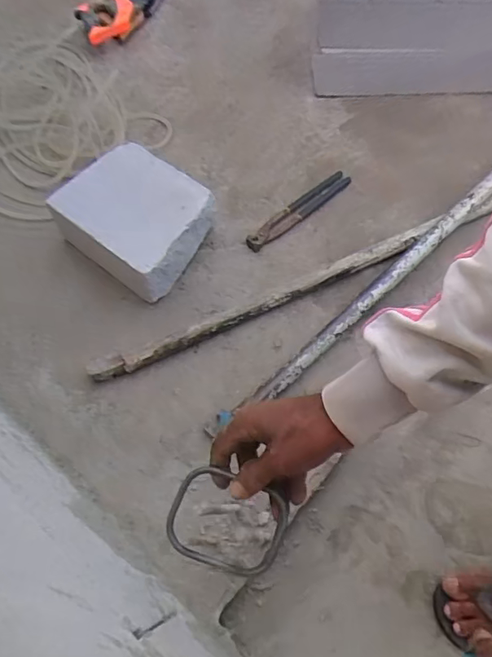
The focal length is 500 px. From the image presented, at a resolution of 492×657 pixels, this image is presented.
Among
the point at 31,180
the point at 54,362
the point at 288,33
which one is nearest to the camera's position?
the point at 54,362

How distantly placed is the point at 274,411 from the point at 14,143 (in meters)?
0.911

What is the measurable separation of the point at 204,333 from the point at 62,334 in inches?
9.85

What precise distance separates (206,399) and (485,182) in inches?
24.41

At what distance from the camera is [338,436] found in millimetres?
398

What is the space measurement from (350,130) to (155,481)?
2.589ft

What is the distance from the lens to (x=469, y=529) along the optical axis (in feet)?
2.397

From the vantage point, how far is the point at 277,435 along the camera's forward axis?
412mm

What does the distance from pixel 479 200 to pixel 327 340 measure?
0.392 meters

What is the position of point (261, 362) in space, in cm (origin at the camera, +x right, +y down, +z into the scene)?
(2.6, 5.5, 82.0)

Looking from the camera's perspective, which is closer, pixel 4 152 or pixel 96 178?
pixel 96 178

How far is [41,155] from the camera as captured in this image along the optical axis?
1.022 meters

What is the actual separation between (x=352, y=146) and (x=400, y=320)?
29.73 inches

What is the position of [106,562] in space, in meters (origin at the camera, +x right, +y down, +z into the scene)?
(-0.139, 0.232, 0.500)

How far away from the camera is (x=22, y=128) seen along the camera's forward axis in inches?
41.17

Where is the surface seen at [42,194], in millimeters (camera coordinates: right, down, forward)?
(-398, -262, 988)

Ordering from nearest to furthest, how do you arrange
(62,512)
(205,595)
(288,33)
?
(62,512) → (205,595) → (288,33)

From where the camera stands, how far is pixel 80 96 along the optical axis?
1056mm

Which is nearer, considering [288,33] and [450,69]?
[450,69]

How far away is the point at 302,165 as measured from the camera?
1005 mm

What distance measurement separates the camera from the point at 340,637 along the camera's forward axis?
67.7 cm

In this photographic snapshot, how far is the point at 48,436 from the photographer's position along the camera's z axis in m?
0.774

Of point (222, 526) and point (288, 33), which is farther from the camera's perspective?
point (288, 33)
